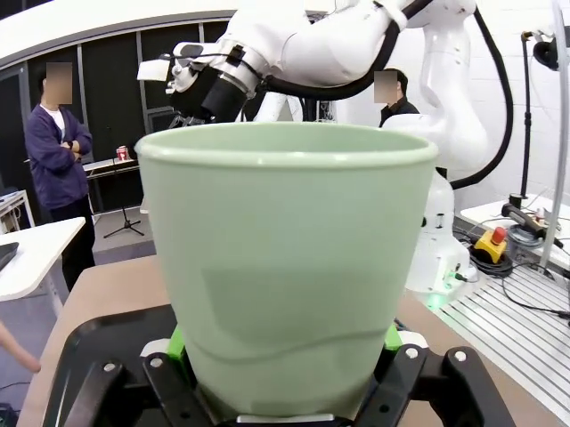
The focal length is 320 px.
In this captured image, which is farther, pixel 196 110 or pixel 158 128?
pixel 158 128

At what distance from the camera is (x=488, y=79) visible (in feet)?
7.053

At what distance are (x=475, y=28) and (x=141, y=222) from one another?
13.817ft

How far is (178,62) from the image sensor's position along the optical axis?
1.187ft

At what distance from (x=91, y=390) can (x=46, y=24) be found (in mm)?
4985

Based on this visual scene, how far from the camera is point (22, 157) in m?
3.412

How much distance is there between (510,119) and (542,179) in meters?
1.992

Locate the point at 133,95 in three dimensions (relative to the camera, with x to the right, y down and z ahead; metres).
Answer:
(-2.061, -1.686, 3.840)

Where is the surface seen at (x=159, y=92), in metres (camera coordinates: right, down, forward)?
(-1.689, -1.714, 3.923)

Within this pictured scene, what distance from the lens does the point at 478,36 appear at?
2.080 metres

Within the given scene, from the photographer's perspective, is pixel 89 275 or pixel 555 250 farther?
pixel 555 250

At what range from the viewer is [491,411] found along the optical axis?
6.4 centimetres

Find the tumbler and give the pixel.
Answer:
[285, 268]

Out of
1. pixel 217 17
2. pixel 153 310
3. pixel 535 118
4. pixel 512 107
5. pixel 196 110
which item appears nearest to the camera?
pixel 196 110

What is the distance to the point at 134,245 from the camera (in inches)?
126.19

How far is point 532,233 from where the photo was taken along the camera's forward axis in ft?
2.521

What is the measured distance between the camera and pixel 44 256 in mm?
732

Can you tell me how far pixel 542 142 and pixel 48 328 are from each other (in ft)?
12.494
